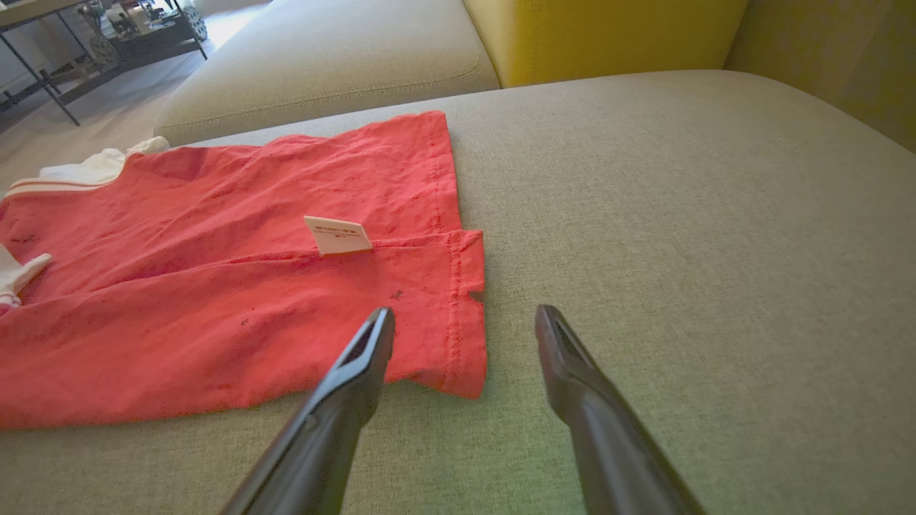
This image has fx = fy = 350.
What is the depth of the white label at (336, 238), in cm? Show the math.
Real size: about 3.0 cm
Edge pixels: (312, 235), (370, 243)
Size in pixels = sqrt((370 - 312)^2 + (243 - 235)^2) = 59 px
Depth = focal length * real size / size in pixels = 350 * 3.0 / 59 = 17.8 cm
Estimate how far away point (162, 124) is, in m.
0.523
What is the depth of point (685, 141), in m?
0.250
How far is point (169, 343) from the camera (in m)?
0.166
